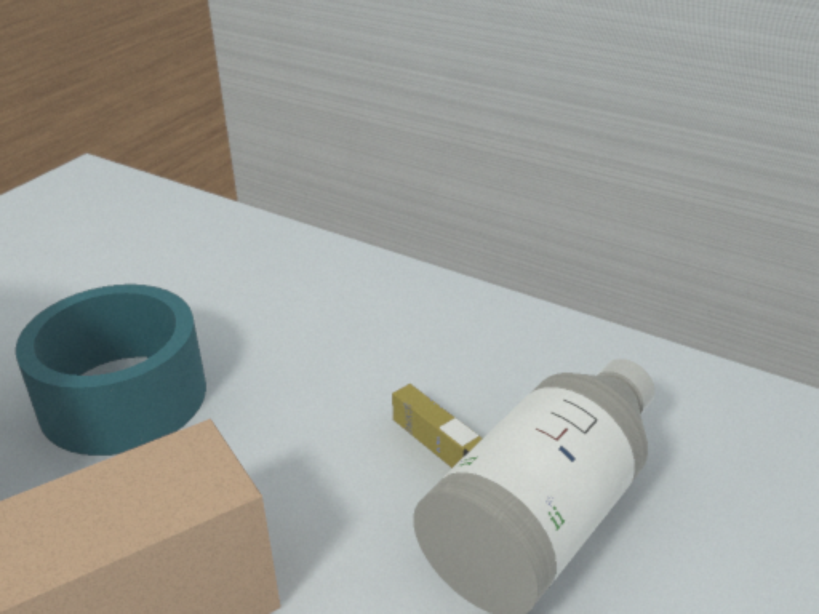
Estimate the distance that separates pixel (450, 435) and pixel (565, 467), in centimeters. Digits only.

9

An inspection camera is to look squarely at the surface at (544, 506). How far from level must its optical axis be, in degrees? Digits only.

51

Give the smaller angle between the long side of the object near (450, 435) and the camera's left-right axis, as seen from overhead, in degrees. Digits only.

50

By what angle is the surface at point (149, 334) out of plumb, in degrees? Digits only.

0

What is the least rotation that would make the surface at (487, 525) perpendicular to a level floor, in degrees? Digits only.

1

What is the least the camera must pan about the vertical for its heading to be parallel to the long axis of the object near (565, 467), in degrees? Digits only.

39

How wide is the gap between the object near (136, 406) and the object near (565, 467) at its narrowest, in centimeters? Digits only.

16

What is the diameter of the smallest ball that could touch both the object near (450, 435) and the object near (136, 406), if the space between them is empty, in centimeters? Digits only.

11

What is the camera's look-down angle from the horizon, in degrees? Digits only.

35

